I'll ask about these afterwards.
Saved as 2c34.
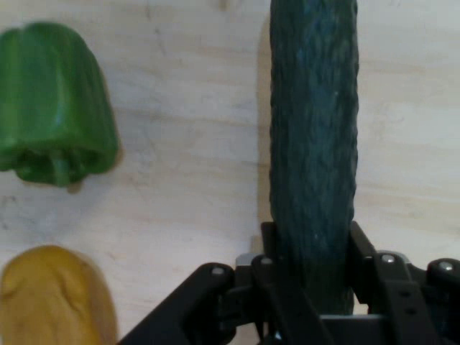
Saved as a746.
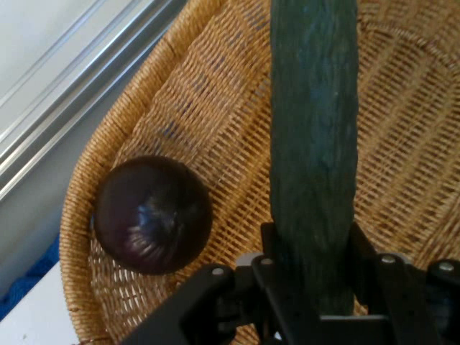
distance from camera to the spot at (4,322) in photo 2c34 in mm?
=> 224
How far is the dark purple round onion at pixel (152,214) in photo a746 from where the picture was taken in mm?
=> 263
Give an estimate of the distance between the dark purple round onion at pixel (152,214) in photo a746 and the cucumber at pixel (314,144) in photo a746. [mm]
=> 144
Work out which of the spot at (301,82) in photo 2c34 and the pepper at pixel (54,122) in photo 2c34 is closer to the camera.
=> spot at (301,82) in photo 2c34
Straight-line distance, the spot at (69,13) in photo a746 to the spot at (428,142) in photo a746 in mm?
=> 361
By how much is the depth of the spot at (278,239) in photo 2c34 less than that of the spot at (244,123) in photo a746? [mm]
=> 189
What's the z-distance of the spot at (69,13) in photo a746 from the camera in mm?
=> 447
